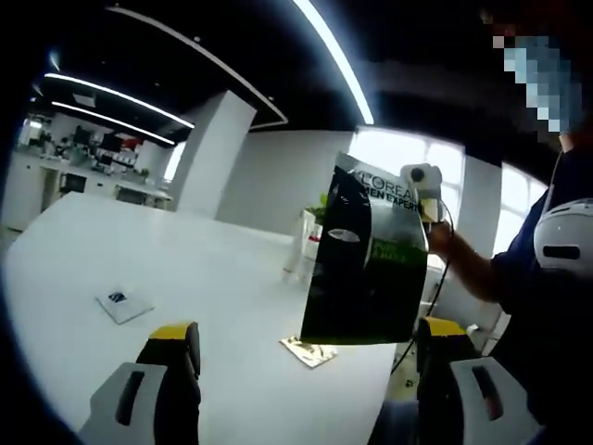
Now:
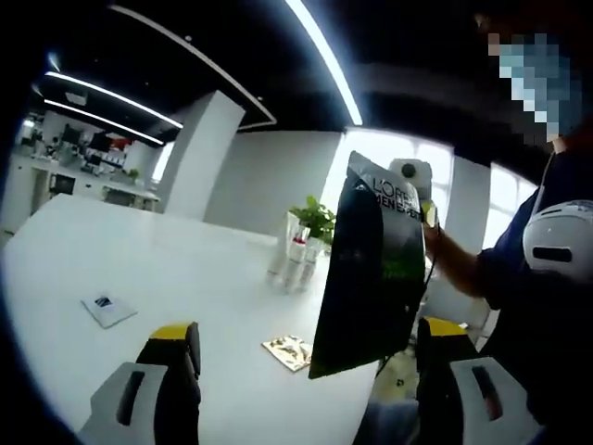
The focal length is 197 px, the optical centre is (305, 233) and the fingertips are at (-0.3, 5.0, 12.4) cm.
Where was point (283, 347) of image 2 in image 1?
[300, 343]
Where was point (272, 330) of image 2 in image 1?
[289, 327]
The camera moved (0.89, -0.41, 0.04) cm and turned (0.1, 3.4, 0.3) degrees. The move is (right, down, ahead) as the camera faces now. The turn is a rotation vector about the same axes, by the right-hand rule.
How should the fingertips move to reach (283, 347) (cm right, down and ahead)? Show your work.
In image 1: (300, 343)
Lens distortion: too large to triangulate
Estimated depth ≈ 23.1 cm
Right of the camera ≈ -3.0 cm
Down from the camera ≈ 15.1 cm
From the fingertips = (right, down, depth) − fingertips = (-3.0, 15.1, 23.1) − (-0.3, 5.0, 12.4) = (-2.7, 10.1, 10.7) cm
Between the fingers? no
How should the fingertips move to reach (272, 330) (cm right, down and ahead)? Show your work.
In image 1: (289, 327)
Lens distortion: small
With the camera's turn undone = (289, 327) rotated by (-0.1, -3.4, -0.3) degrees = (278, 328)
Disparity in x = 278 − 272 = 6 px, too small to triangulate
Estimated depth ≈ 27.0 cm
Right of the camera ≈ -5.0 cm
Down from the camera ≈ 14.6 cm
From the fingertips = (right, down, depth) − fingertips = (-5.0, 14.6, 27.0) − (-0.3, 5.0, 12.4) = (-4.7, 9.6, 14.6) cm
Between the fingers? no
